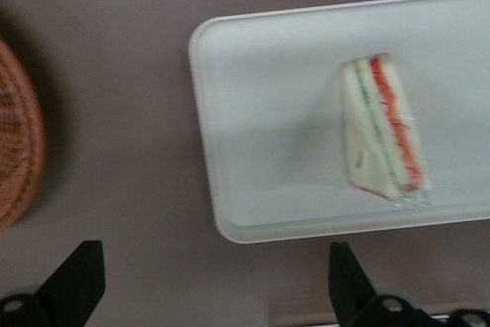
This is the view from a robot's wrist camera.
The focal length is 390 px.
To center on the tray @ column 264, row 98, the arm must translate right.
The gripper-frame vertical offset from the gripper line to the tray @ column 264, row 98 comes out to four centimetres up.
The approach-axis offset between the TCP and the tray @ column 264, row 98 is twenty-six centimetres.
